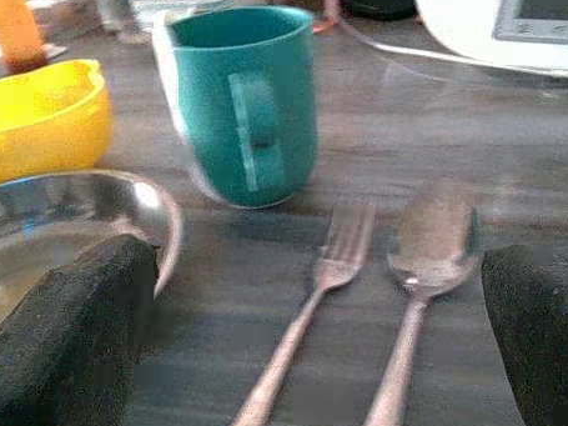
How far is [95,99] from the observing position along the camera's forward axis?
302 millimetres

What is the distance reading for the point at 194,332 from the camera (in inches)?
8.13

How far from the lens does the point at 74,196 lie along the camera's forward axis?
0.900 feet

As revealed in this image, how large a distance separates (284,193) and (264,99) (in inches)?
2.24

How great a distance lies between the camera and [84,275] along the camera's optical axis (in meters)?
0.076

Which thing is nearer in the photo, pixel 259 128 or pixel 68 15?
pixel 259 128

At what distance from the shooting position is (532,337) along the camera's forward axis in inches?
3.08

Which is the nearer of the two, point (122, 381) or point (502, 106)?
point (122, 381)

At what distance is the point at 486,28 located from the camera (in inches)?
15.38

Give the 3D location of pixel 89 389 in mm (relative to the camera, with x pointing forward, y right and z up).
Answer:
(68, -27, -24)

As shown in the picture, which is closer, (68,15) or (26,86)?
(26,86)

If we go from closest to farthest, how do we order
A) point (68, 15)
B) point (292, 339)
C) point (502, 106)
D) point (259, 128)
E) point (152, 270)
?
point (152, 270) → point (292, 339) → point (259, 128) → point (502, 106) → point (68, 15)

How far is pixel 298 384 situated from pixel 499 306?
10.2cm

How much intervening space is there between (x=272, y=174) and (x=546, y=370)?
185 millimetres

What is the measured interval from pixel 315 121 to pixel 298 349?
0.400ft

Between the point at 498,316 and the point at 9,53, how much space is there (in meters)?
0.582

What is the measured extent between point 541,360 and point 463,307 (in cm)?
12.4

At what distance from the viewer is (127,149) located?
14.21 inches

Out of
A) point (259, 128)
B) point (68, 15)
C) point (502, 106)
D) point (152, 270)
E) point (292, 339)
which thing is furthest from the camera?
point (68, 15)

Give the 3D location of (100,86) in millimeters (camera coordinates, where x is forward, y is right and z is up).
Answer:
(312, -111, 76)

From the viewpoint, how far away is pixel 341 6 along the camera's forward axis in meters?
0.577

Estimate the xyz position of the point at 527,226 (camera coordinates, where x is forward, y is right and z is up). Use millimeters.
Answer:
(233, 114, -7)

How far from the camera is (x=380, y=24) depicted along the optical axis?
21.20 inches
